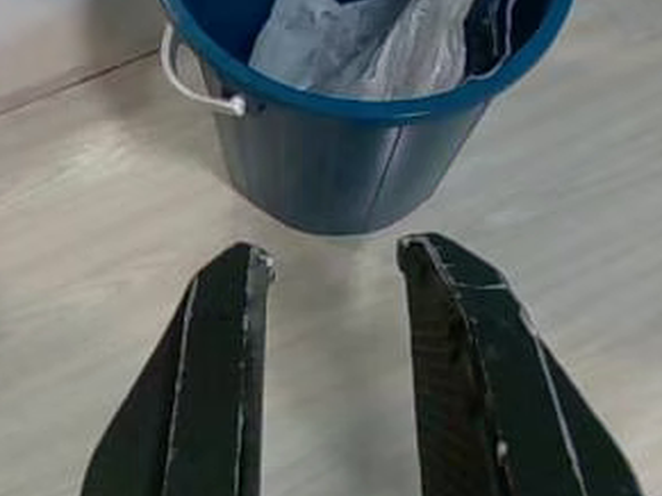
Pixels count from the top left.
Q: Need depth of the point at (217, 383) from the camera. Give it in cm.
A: Estimated at 7.9 cm.
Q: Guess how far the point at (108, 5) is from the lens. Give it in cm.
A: Its depth is about 94.6 cm.
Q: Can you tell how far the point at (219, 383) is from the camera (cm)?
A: About 7.9 cm.
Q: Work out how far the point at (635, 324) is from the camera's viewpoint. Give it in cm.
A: Close to 85.3 cm.
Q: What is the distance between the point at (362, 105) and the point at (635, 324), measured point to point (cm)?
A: My estimate is 39.6 cm.
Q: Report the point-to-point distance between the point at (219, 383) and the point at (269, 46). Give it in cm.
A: 77.7 cm or so.
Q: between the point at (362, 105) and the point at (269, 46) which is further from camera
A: the point at (269, 46)
